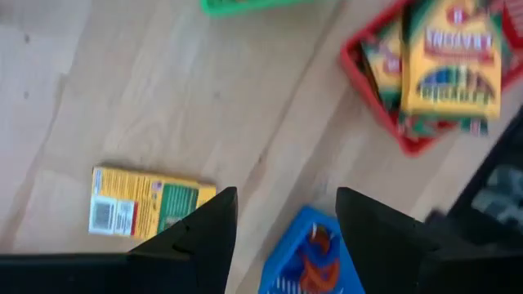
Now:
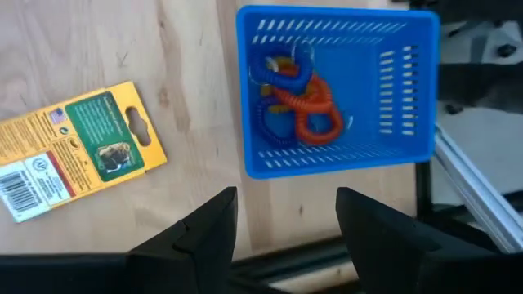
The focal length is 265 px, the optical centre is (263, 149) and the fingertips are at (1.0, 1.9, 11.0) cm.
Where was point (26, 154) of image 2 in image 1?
[122, 197]
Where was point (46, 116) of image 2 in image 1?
[149, 182]
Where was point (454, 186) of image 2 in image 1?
out of view
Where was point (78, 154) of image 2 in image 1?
[152, 213]
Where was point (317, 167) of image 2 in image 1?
out of view
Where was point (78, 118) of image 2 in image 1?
[167, 193]
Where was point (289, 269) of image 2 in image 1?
out of view
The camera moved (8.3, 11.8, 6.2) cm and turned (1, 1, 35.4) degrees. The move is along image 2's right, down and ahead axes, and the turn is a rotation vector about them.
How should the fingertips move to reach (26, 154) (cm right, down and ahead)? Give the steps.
Same point in image 1: (122, 197)
Lens distortion: small
Corrected for the turn = (122, 197) rotated by (-1, -1, -35.4) degrees = (172, 277)
Parallax in x = 172 - 26 = 146 px
Pixels from centre = 172 - 263 = -91 px
Depth = (focal length * move right - pixels from centre * move ahead) / parallax = (265 * 8.3 - (-91) * 6.2) / 146 = (2199.5 - (-564.2)) / 146 = 2763.7 / 146 = 18.9 cm
Right of the camera ~ -17.1 cm
Down from the camera ~ 0.4 cm
Offset = (right, down, depth) - fingertips = (-17.1, 0.4, 18.9) - (1.0, 1.9, 11.0) = (-18.1, -1.5, 7.9) cm
Would closing now pinch that exact spot? no
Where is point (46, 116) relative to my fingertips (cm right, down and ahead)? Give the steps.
Same point in image 1: (149, 182)
Lens distortion: small
Corrected for the turn = (149, 182) rotated by (-1, -1, -35.4) degrees = (185, 249)
Parallax in x = 185 - 46 = 139 px
Pixels from centre = 185 - 263 = -78 px
Depth = (focal length * move right - pixels from centre * move ahead) / parallax = (265 * 8.3 - (-78) * 6.2) / 139 = (2199.5 - (-483.6)) / 139 = 2683.1 / 139 = 19.3 cm
Right of the camera ~ -16.1 cm
Down from the camera ~ -2.5 cm
Offset = (right, down, depth) - fingertips = (-16.1, -2.5, 19.3) - (1.0, 1.9, 11.0) = (-17.1, -4.4, 8.3) cm
Would closing now pinch that exact spot? no
